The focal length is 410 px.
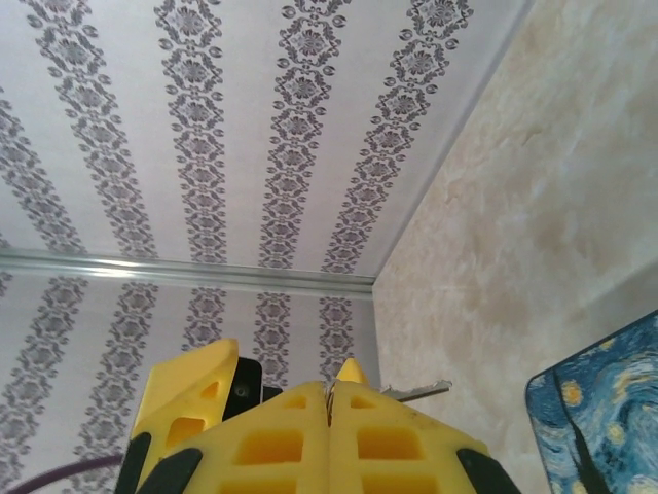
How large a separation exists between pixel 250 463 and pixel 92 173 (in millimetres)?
678

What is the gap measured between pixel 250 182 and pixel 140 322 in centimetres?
37.0

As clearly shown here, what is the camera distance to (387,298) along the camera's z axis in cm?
75.0

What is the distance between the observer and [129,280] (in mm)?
825

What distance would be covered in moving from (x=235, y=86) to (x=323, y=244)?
1.198ft

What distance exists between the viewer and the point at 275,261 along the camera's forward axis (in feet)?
2.774

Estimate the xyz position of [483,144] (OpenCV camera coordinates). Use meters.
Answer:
(0.175, -0.121, 0.457)

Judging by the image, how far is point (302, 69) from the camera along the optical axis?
48.9 cm

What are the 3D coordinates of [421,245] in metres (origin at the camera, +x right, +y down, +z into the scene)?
(0.138, -0.009, 0.611)

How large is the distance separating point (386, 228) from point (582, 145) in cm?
45.7

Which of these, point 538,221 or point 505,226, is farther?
point 505,226

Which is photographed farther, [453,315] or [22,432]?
[22,432]

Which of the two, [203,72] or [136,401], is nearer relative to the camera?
[203,72]

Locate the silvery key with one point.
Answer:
(416, 390)

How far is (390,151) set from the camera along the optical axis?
60.0cm

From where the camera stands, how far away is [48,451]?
64.2 centimetres

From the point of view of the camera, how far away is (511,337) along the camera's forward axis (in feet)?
1.241

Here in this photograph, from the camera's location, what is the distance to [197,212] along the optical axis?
2.330 feet
